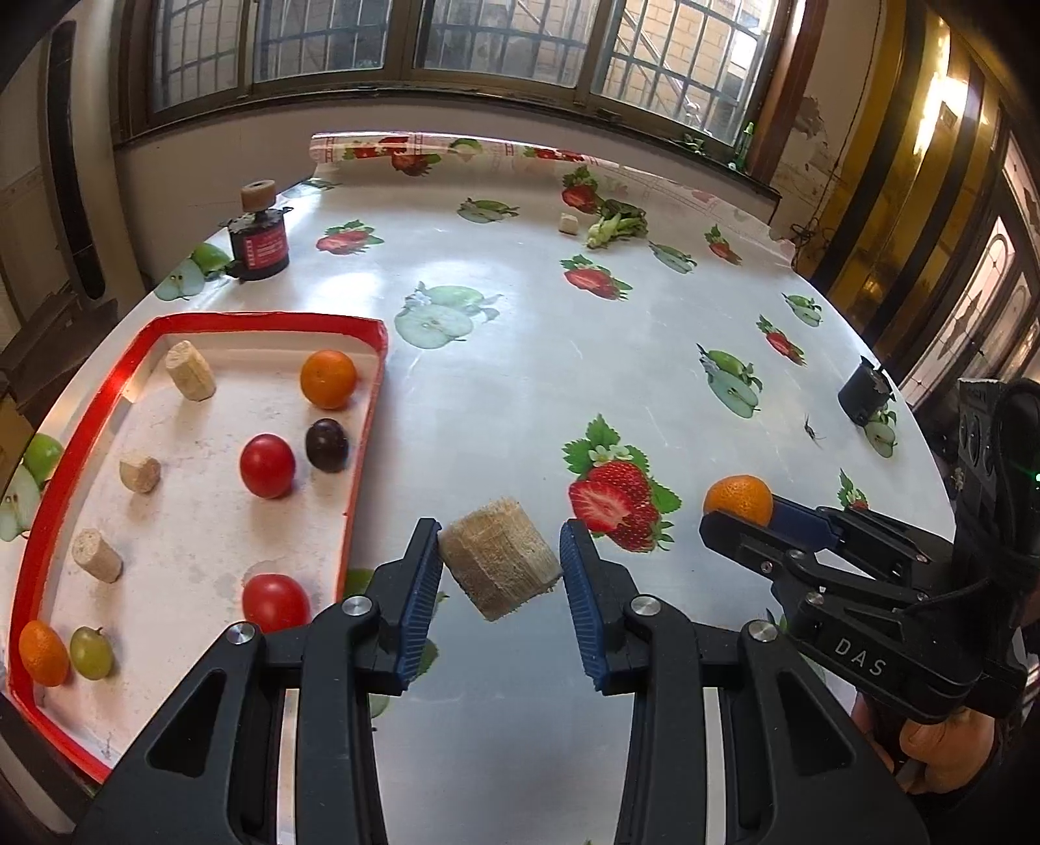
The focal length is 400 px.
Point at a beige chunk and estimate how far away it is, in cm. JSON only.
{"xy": [499, 564], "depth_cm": 10.3}
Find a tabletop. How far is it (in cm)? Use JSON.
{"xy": [553, 364], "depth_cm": 29.4}
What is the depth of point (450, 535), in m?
0.109
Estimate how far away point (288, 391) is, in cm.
23.4
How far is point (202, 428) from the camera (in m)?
0.203
